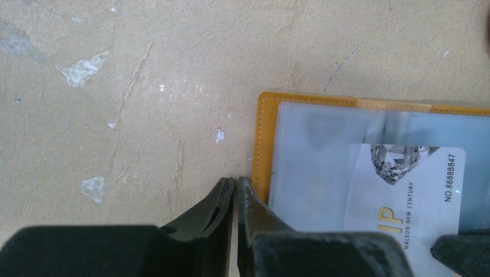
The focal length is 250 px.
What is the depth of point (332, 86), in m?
0.144
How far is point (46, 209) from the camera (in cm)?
15.3
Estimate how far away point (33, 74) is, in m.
0.140
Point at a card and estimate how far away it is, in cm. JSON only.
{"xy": [405, 187], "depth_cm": 13.8}
